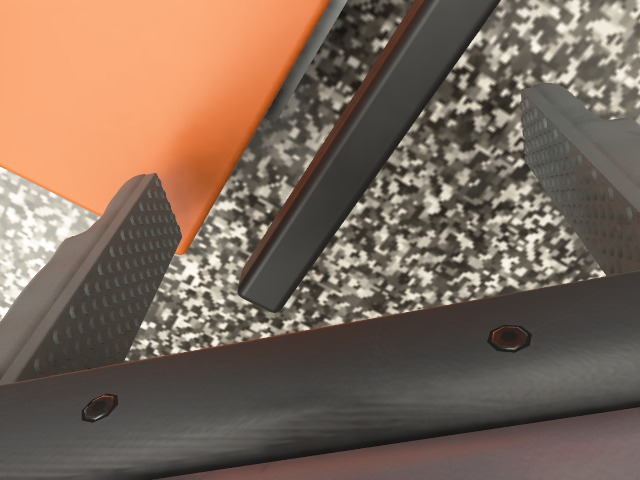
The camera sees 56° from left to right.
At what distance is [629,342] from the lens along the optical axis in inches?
2.47

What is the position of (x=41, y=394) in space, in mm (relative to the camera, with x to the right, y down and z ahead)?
(-37, 21, 80)

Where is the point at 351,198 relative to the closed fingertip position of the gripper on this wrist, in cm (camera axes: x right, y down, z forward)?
(0.3, 1.0, -1.5)

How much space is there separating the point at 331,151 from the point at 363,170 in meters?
0.010

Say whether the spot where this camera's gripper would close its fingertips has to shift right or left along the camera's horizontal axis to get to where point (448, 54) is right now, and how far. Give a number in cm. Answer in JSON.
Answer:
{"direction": "right", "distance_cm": 2.6}

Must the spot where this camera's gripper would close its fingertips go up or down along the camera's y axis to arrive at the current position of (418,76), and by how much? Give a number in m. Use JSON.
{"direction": "up", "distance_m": 0.019}

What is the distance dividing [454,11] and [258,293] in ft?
0.320

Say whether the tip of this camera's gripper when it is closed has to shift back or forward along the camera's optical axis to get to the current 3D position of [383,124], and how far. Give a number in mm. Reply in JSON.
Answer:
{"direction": "back", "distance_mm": 26}

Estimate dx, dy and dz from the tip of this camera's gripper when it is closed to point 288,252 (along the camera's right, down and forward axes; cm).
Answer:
(-1.5, 2.6, -0.6)

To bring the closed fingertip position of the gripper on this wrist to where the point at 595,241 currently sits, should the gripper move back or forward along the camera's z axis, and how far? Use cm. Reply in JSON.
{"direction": "back", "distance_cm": 5.5}

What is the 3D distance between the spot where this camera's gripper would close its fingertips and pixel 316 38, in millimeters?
45

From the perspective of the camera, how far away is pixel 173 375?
77mm

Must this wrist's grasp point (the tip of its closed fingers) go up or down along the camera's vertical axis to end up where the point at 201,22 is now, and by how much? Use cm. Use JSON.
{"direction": "up", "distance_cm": 4.3}

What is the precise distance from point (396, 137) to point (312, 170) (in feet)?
0.084

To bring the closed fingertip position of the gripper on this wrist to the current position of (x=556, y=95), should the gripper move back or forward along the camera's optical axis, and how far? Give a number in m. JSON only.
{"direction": "back", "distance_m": 0.027}

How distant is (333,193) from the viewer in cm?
16.8

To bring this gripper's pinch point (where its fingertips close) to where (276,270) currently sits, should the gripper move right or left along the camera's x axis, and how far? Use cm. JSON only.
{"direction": "left", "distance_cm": 1.9}

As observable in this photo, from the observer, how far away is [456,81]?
0.264 m

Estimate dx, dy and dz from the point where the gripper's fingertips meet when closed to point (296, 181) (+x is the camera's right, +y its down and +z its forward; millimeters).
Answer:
(-17, -6, 106)

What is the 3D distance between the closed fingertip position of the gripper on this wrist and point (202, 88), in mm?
51
